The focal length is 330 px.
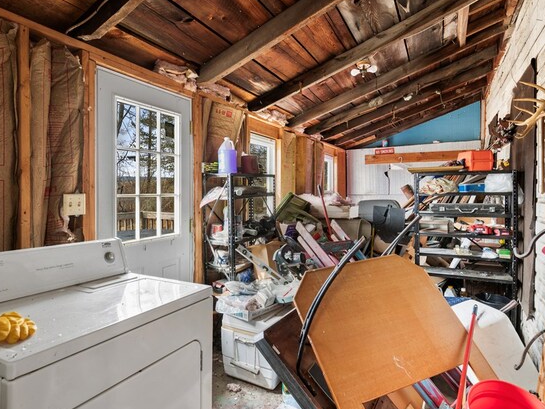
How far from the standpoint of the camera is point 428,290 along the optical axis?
4.39ft

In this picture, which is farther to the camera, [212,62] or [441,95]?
[441,95]

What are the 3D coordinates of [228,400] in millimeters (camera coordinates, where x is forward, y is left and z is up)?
(2122, 282, -1245)

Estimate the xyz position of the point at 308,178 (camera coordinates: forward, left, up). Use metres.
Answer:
(5.09, -0.55, 0.40)

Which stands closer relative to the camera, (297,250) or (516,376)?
(516,376)

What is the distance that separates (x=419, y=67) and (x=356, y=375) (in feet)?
12.0

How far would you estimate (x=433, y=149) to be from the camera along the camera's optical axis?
6.57 metres

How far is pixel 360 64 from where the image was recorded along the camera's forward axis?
3.39 m

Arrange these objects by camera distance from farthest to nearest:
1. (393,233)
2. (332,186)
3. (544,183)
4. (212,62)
(332,186) > (393,233) > (212,62) > (544,183)

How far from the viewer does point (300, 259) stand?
2866 mm

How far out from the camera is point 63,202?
1.80 m

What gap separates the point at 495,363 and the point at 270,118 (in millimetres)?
3095

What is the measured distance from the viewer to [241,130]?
344 cm

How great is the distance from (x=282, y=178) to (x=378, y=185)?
3.27 meters

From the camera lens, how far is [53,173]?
1796 mm

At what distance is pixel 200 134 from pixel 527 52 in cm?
256

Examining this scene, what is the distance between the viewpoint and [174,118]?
2.63 m

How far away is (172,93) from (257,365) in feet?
6.88

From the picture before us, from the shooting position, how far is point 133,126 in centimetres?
232

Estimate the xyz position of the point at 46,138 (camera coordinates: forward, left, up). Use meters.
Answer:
(1.72, 1.20, 0.35)

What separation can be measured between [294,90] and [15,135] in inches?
94.1

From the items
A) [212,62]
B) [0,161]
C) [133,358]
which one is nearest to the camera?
[133,358]

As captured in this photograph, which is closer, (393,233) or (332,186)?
(393,233)
